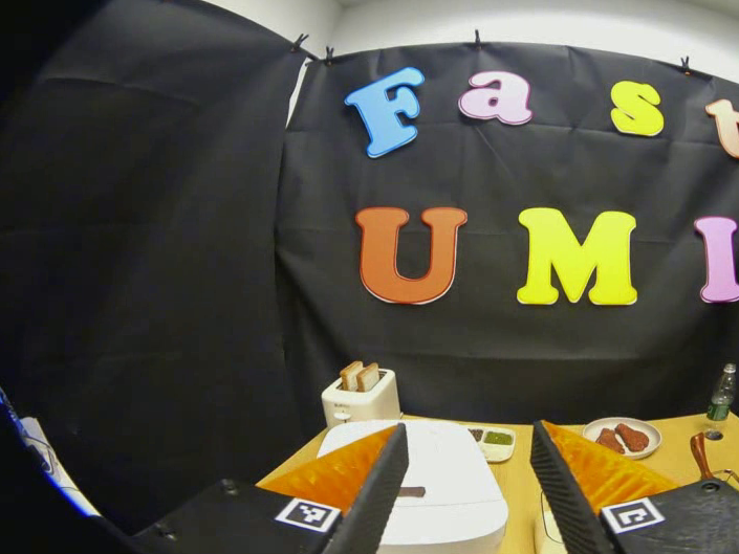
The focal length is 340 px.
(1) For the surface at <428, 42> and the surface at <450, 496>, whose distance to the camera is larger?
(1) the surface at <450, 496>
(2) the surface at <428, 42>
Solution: 2
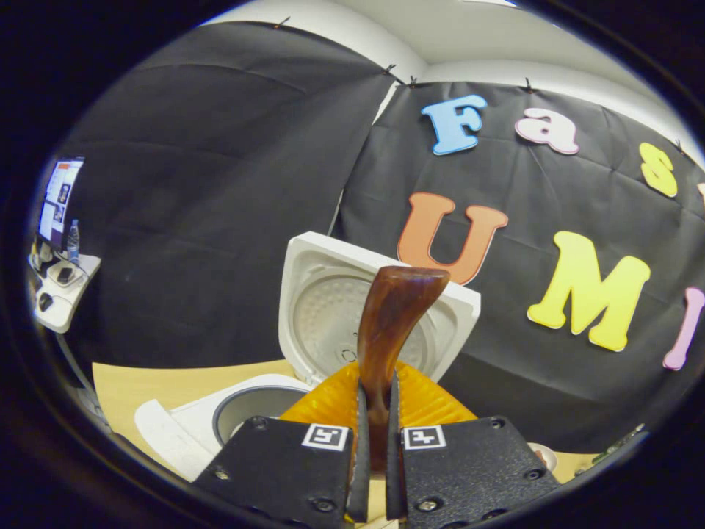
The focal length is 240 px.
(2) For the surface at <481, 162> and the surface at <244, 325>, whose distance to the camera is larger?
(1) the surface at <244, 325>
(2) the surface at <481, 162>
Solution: 1
